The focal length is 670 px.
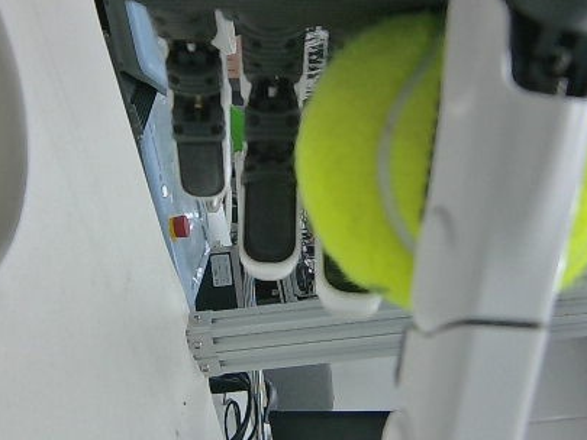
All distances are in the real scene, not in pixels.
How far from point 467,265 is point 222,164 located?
121 millimetres

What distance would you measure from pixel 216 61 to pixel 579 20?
11.0 cm

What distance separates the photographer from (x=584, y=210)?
0.097m

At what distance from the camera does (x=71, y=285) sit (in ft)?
1.350

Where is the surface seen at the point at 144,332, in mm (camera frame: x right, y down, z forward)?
(-120, 90, 538)

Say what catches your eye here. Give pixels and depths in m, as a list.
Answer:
- ball (376, 175): 0.097 m

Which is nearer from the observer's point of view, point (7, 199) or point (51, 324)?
point (7, 199)

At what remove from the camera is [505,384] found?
82mm

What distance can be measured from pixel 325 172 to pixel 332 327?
55.5cm

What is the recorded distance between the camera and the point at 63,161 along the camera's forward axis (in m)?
0.420

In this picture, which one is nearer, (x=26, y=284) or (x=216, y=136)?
(x=216, y=136)

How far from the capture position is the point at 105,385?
44.6 centimetres

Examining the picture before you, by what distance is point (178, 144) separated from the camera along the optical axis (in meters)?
0.184

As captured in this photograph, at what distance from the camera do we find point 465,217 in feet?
0.254

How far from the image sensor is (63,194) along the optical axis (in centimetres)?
41.4

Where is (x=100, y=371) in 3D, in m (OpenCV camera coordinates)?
(-0.127, 0.099, 0.441)

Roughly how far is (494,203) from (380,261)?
0.030 m

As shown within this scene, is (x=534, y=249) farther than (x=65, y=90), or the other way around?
(x=65, y=90)
